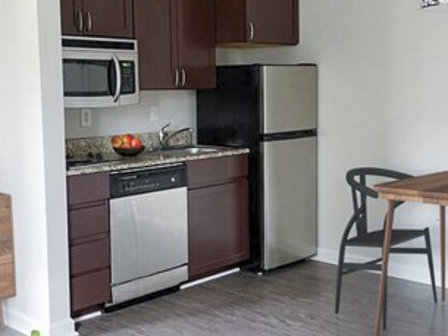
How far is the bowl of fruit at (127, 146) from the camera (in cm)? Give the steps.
Edge pixels: (111, 145), (144, 145)
Actual span ≈ 21.5 cm
Span in pixels = 144 − 111 = 33 px
Focal length ≈ 690 px
Distance = focal length × actual span ÷ span in pixels = 690 × 21.5 ÷ 33 = 449.5 cm
